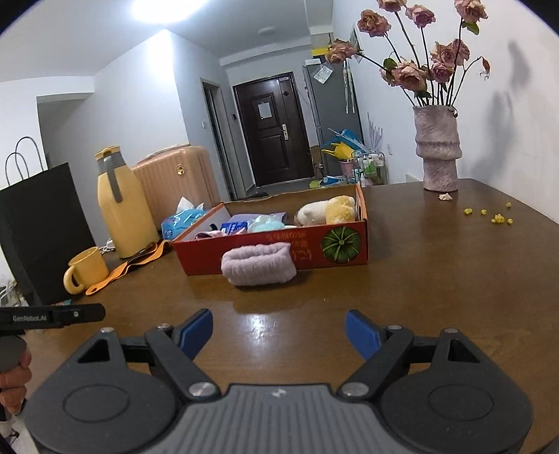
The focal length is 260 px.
How much farther pixel (179, 42) is than pixel (209, 280) from the camera: 76.3 inches.
How much farther pixel (320, 208) is than pixel (297, 339) from the camera: 9.5 inches.
How much farther pixel (81, 130) is than pixel (435, 134) from the camera: 84.9 inches.
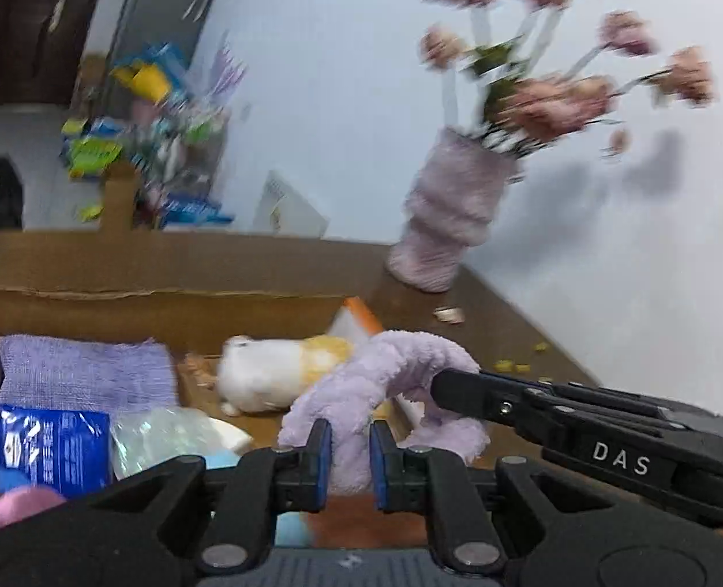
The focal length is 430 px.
How much farther pixel (533, 282) is than pixel (281, 458) from the camera: 26.1 inches.
How much farther pixel (343, 332) is than pixel (409, 382) from the camera: 7.9 inches.
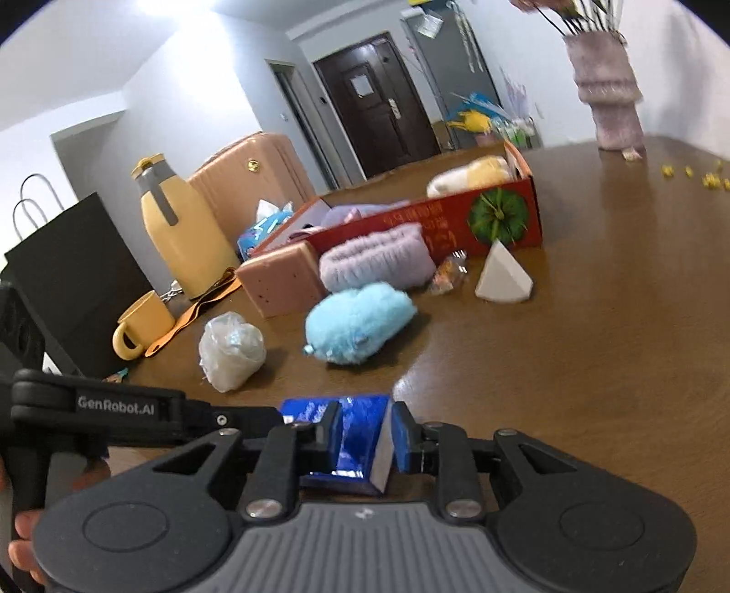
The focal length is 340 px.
How much farther pixel (234, 379) is than pixel (329, 421) from the camera: 7.1 inches.
How much farther pixel (589, 137) is than pixel (596, 256) from the camera: 28.1 inches.
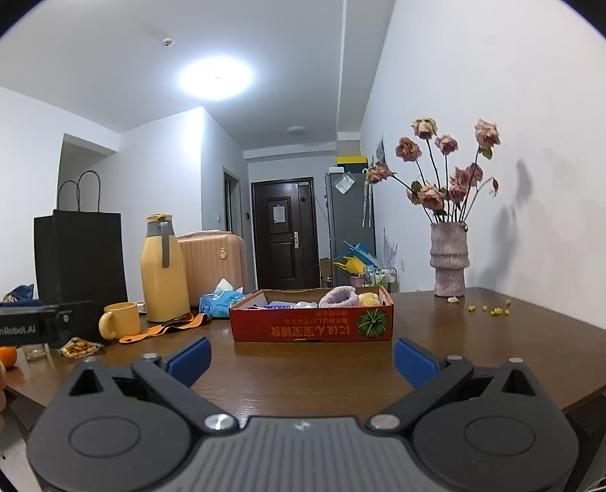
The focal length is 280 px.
How much farther pixel (248, 77) is than pixel (439, 175) from the camera: 44.9 inches.
How much farther pixel (289, 179) is than pixel (121, 87) from the camera: 121.4 inches.
